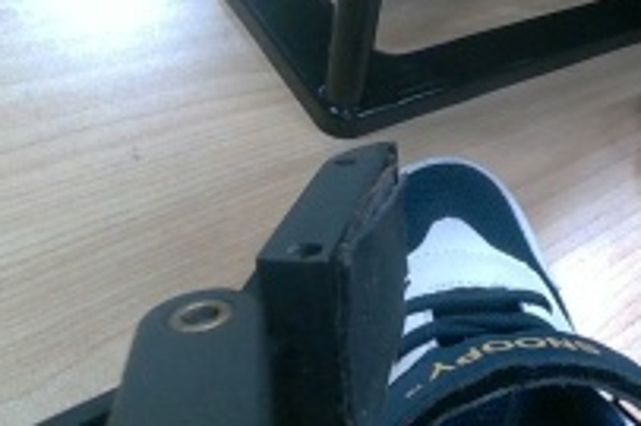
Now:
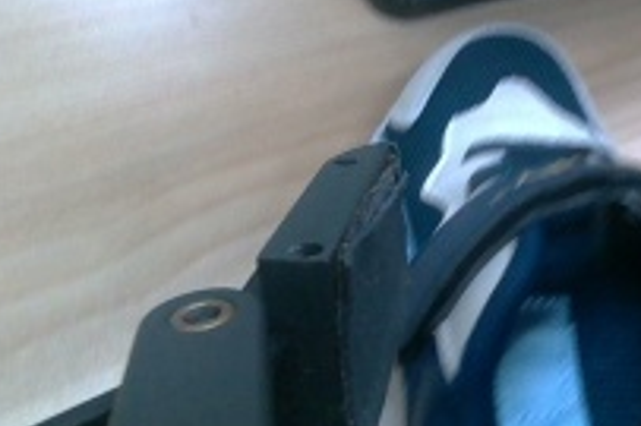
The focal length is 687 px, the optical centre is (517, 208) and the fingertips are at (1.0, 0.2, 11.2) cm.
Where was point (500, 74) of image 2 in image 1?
[434, 216]
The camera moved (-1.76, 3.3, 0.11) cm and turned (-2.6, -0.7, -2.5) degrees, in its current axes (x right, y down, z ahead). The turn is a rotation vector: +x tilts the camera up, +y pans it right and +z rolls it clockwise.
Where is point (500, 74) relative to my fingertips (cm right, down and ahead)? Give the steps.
Match in image 1: (434, 216)
Lens distortion: small
Without the rotation = (434, 216) rotated by (2.6, 0.7, 2.5) degrees = (443, 181)
Shift in y = 181 − 74 = 107 px
Pixels from centre = 181 − 208 = -27 px
Depth = (focal length × move down − pixels from centre × move ahead) ÷ shift = (687 × 3.3 − (-27) × 0.11) ÷ 107 = (2267.1 − (-2.97)) ÷ 107 = 2270.07 ÷ 107 = 21.2 cm
Right of the camera = (x − centre x) × depth ÷ focal length = (500 − 517) × 21.2 ÷ 687 = -0.5 cm
Down from the camera = (y − centre y) × depth ÷ focal length = (74 − 208) × 21.2 ÷ 687 = -4.1 cm
From the fingertips = (right, down, depth) − fingertips = (-0.5, -4.1, 21.2) − (1.0, 0.2, 11.2) = (-1.5, -4.3, 10.0) cm
Between the fingers? no
